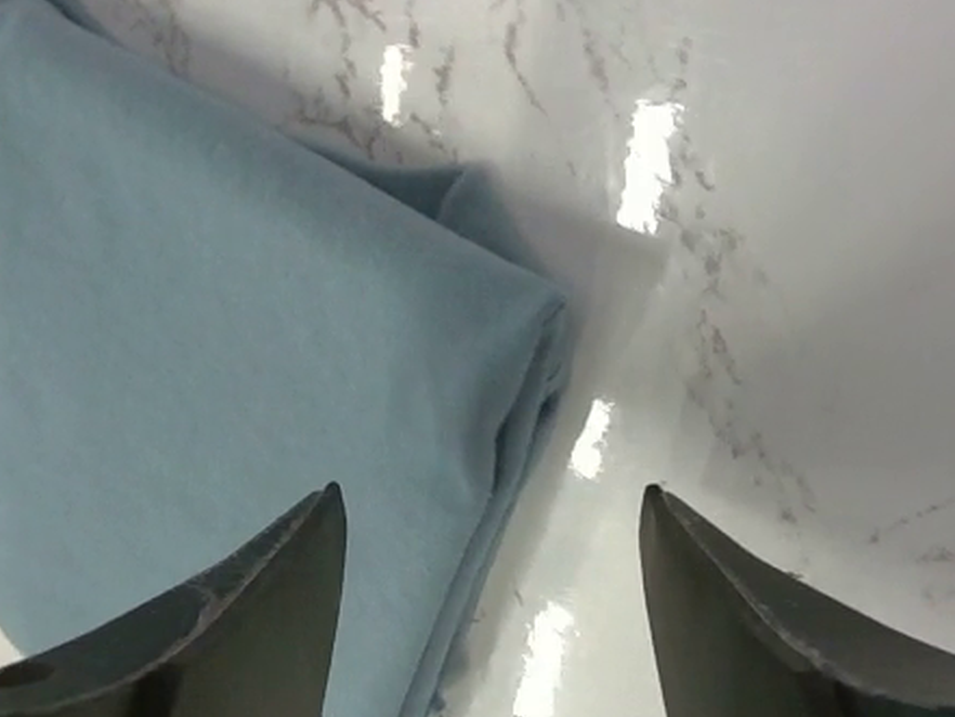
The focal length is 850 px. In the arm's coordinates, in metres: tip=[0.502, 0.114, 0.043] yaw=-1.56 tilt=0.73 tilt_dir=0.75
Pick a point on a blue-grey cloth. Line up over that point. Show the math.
Blue-grey cloth: pixel (118, 319)
Spot straight below the gripper: (565, 455)
Offset right in the image ≈ -0.111 m
Offset up in the image ≈ 0.019 m
Image right, in the arm's axes = (cos(yaw), sin(yaw)) = (cos(-1.56), sin(-1.56)) = (0.011, -1.000)
Image up, in the arm's axes = (-sin(yaw), cos(yaw)) = (1.000, 0.011)
Move = offset right · image right + offset up · image up = -0.111 · (0.011, -1.000) + 0.019 · (1.000, 0.011) = (0.018, 0.111) m
Goal = tip + move = (0.502, 0.114) + (0.018, 0.111) = (0.520, 0.225) m
Length of the move = √(0.018² + 0.111²) = 0.112 m
Lined up already (within 0.02 m)? 0.112 ≥ 0.02, so no
